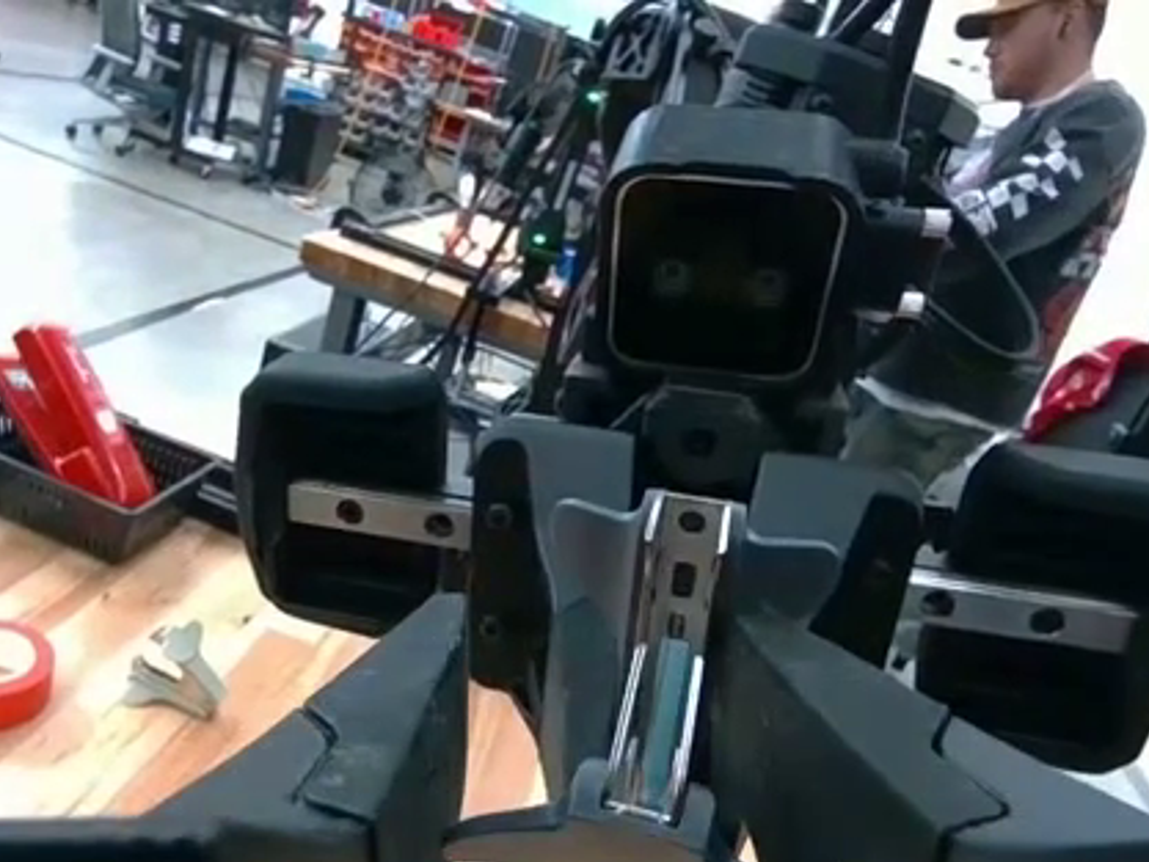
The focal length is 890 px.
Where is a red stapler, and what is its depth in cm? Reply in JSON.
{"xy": [45, 381], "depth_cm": 62.0}
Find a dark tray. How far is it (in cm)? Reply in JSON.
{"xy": [6, 486], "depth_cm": 59.9}
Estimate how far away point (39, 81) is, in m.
5.668
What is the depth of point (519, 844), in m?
0.090
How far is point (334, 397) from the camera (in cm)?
18.6
